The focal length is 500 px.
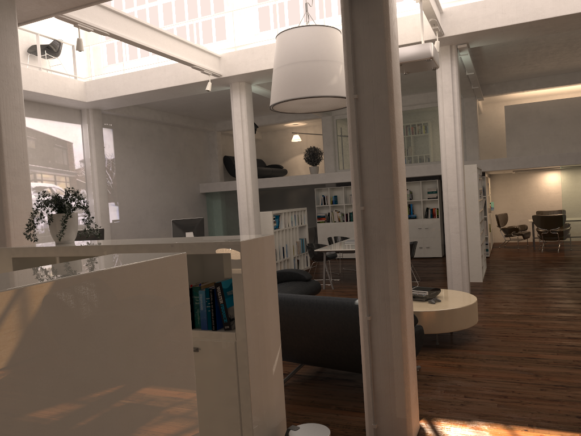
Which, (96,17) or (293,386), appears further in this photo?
(96,17)

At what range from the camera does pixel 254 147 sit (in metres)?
12.2

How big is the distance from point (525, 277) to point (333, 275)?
479cm

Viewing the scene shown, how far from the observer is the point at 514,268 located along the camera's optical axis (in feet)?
43.3

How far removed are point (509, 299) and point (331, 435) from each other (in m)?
6.31

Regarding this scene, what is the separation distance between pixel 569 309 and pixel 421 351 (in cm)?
345

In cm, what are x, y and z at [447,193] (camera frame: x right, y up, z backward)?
(316, 49, -1014)

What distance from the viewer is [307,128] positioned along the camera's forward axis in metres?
22.2

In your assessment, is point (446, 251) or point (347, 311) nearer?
point (347, 311)

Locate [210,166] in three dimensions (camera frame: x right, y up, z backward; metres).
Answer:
(-3.15, 2.04, -19.73)

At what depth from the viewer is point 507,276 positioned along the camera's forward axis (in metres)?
12.1

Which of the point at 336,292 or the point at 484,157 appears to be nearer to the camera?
the point at 336,292

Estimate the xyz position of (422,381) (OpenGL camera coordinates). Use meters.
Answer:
(1.51, -1.87, -5.78)

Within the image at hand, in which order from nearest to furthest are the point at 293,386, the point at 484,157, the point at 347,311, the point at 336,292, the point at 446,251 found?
1. the point at 347,311
2. the point at 293,386
3. the point at 446,251
4. the point at 336,292
5. the point at 484,157

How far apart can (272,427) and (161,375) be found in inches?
57.5

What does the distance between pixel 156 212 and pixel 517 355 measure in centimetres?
1270

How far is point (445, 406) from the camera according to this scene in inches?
200

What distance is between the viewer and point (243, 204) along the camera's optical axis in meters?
12.0

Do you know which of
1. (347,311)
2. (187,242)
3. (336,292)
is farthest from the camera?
(336,292)

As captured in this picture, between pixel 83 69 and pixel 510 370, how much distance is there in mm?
13049

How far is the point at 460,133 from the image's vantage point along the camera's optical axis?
10.00 meters

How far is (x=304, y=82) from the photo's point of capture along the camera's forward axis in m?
7.39

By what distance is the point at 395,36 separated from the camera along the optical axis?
4.36m
